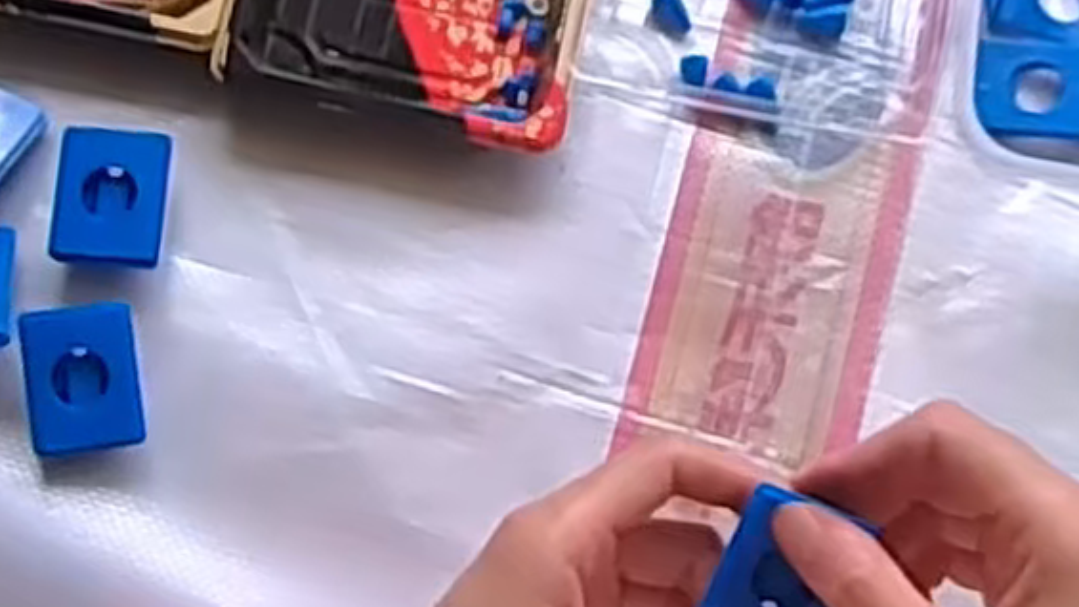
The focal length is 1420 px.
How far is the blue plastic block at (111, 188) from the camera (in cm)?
44.6
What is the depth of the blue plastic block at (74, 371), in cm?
43.1
